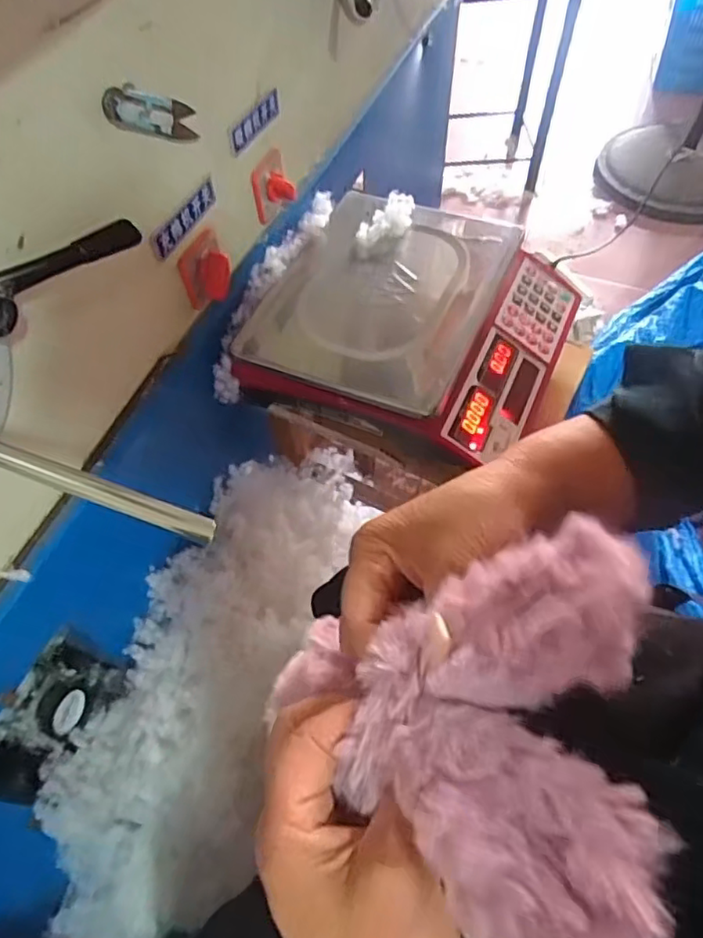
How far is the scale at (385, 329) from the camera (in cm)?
66.9
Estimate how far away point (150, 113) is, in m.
0.477
